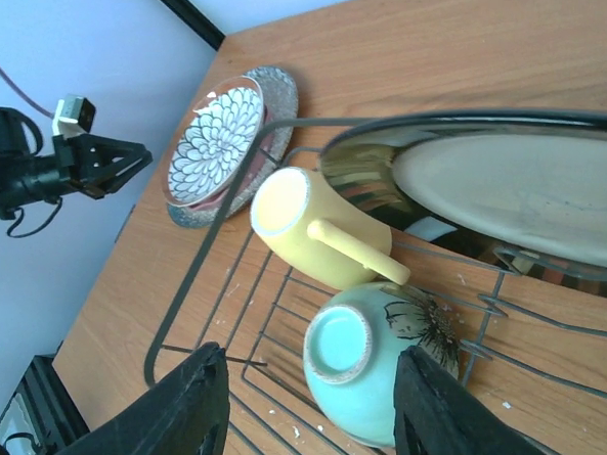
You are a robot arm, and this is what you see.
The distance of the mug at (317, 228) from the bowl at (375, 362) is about ten centimetres.
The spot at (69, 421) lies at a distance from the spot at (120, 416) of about sixty-six centimetres.
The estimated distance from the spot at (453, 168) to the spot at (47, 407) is seventy-three centimetres.
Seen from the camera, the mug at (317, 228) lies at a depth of twenty-eight centimetres.
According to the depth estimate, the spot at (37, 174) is fifty-one centimetres from the camera.
